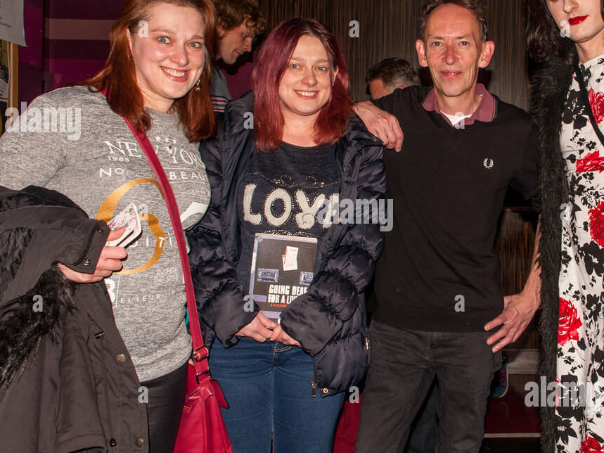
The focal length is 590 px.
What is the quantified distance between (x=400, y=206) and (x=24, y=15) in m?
2.05

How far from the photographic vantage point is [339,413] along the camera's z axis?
6.35 ft

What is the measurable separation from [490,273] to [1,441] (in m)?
1.49

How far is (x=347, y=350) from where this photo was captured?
1740mm

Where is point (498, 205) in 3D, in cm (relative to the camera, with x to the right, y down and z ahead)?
(69, -8, 203)

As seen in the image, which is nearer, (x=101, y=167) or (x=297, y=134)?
(x=101, y=167)

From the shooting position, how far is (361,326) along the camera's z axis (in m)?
1.80

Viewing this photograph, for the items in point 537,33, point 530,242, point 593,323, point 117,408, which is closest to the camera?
point 117,408

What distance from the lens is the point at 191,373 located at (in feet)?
5.60

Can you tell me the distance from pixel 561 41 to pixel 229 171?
1191 mm

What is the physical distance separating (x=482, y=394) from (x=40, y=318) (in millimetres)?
1380

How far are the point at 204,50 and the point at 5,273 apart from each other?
35.2 inches

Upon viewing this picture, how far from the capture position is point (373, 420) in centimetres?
198

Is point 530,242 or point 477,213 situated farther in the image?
point 530,242

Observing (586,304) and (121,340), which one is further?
(586,304)

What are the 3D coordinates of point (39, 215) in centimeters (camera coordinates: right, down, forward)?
(-54, -2, 128)

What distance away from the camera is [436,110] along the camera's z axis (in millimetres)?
2107

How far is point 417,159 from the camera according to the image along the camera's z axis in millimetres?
2037

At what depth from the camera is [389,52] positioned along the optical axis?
17.3 feet

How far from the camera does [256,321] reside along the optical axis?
1.69m

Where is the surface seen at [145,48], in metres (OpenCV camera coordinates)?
(-0.43, -0.49, 1.69)

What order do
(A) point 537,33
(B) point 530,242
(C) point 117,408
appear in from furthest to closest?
(B) point 530,242
(A) point 537,33
(C) point 117,408

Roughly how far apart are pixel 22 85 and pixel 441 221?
210cm
